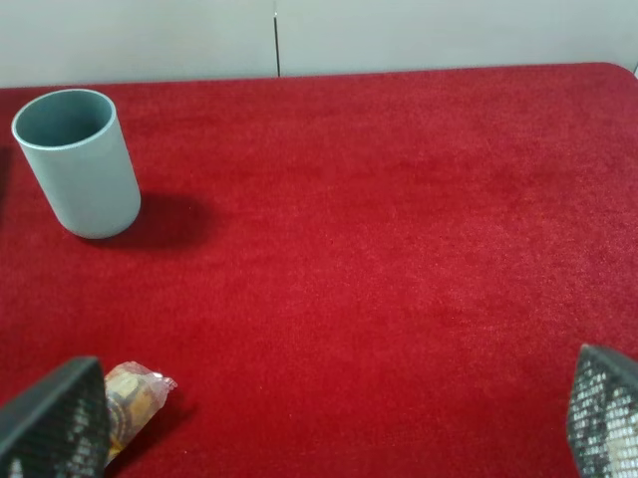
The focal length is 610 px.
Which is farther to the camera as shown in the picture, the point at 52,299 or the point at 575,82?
the point at 575,82

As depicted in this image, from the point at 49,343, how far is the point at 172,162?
0.202 meters

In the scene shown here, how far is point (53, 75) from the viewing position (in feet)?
2.164

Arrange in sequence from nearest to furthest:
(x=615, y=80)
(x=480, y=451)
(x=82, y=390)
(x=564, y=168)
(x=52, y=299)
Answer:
(x=82, y=390) → (x=480, y=451) → (x=52, y=299) → (x=564, y=168) → (x=615, y=80)

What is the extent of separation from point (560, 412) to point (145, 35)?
52.6cm

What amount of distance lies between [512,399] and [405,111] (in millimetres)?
322

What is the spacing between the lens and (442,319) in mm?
455

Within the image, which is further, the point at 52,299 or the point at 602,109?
the point at 602,109

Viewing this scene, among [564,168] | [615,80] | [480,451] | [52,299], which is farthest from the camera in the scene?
[615,80]

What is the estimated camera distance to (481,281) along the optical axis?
0.478 m

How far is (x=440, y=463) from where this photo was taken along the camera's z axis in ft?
1.257

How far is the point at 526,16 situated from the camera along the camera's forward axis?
661 mm

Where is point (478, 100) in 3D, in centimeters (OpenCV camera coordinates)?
(16.4, -14.6, 63.6)

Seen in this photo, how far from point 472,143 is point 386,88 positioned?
0.390ft

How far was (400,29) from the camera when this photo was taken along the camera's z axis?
658 millimetres

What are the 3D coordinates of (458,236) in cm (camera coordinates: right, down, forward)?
(11.5, -0.3, 51.0)

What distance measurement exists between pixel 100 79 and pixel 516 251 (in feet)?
1.554

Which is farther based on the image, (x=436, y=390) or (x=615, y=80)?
(x=615, y=80)

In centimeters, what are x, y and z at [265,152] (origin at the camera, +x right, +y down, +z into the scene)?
(-5.3, -8.3, 57.7)

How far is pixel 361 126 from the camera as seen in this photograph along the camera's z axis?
605 millimetres

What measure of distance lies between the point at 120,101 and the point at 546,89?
1.465 ft

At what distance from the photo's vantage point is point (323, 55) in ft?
2.201

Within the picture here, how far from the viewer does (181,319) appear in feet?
1.483
